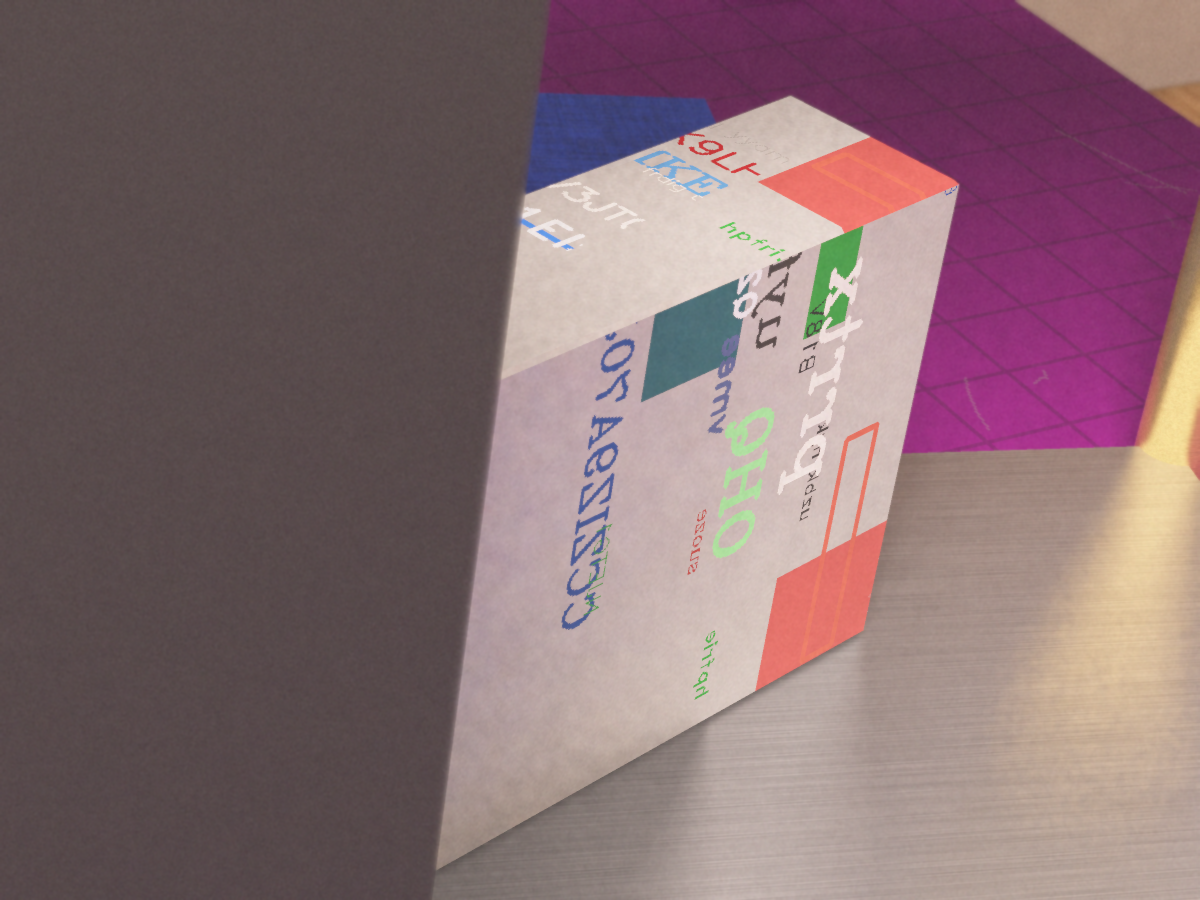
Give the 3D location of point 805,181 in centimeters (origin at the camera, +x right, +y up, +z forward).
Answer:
(3.4, 4.5, 52.7)

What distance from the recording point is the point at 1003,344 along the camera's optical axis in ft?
2.369

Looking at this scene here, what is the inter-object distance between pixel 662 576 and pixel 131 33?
0.303m

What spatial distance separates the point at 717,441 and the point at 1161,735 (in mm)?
113

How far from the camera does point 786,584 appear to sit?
0.555m

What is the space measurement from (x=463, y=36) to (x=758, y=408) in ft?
0.917

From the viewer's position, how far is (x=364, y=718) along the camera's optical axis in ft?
0.911

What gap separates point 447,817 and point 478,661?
3.0 centimetres

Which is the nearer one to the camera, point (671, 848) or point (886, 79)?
point (671, 848)

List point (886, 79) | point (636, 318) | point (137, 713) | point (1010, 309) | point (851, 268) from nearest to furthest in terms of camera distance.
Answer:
point (137, 713) < point (636, 318) < point (851, 268) < point (1010, 309) < point (886, 79)

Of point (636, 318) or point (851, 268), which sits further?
point (851, 268)

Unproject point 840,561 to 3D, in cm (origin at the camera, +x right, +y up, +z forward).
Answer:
(4.3, -2.0, 56.6)

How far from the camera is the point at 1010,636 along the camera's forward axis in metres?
0.591

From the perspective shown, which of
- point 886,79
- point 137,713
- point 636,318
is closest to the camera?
point 137,713

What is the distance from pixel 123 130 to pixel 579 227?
27.4cm

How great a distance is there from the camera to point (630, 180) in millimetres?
519

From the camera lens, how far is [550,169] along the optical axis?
76.4 cm

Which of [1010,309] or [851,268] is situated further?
[1010,309]

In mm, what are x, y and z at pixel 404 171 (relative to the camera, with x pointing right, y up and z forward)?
(-15, 22, 248)

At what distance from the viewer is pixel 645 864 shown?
521 millimetres

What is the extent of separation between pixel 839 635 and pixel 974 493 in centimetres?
6.7

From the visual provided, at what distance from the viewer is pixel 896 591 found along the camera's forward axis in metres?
0.599

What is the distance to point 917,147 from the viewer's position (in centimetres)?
80.3
